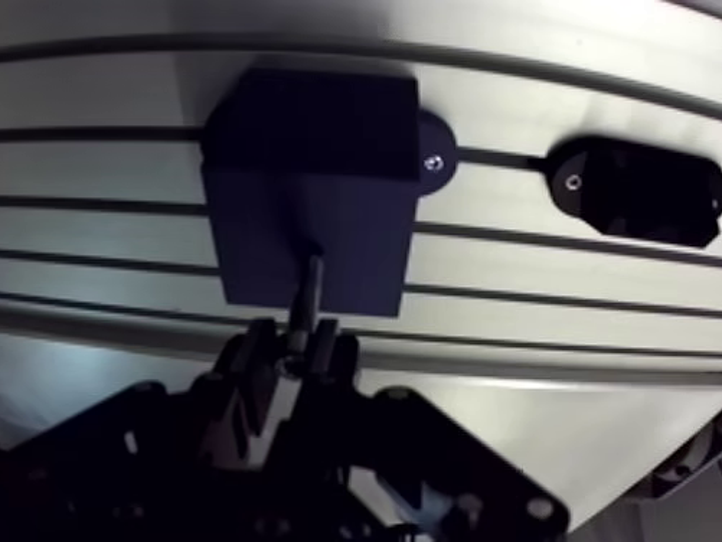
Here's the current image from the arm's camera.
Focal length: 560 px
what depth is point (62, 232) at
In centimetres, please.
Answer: 30.8
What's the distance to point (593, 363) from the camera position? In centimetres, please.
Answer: 37.8
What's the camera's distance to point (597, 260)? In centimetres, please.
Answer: 29.7
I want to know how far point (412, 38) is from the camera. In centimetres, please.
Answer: 20.9
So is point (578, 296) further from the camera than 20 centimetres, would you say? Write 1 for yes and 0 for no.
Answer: 1
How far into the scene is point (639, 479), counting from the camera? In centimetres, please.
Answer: 51.8
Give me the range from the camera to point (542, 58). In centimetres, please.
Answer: 20.9
